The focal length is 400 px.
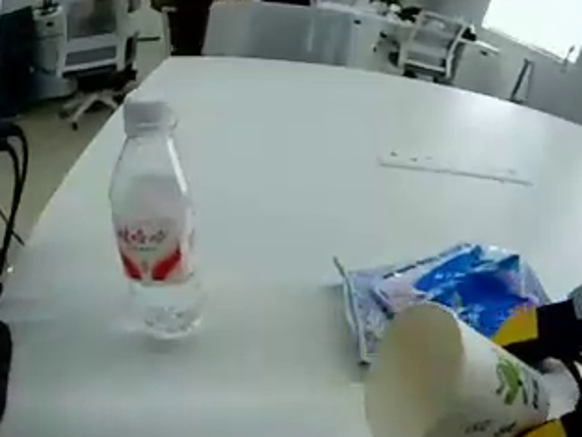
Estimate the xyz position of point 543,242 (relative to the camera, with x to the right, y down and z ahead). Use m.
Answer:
(0.332, 0.025, 0.443)

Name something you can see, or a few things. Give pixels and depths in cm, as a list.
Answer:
- bottle [155, 227]: 22.1 cm
- bench [374, 116]: 73.1 cm

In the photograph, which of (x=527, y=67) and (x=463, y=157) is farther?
(x=527, y=67)

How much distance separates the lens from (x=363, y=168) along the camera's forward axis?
21.22 inches

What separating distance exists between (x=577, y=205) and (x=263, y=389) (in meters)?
0.627

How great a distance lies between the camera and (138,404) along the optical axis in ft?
0.777

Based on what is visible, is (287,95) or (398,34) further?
(398,34)

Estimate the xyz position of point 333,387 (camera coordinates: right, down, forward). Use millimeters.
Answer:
(26, 118, 258)

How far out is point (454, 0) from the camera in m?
4.399

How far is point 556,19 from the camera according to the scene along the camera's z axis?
2.833 metres

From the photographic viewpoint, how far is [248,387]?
25.5 cm

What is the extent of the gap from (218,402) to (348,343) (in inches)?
4.42

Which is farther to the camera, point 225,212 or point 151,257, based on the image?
point 225,212

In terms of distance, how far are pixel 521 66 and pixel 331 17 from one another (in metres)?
3.129

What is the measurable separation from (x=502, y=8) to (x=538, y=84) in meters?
1.325

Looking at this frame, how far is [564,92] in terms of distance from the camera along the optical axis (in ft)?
8.820

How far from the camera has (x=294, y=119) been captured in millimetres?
661

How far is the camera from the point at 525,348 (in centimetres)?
17.7
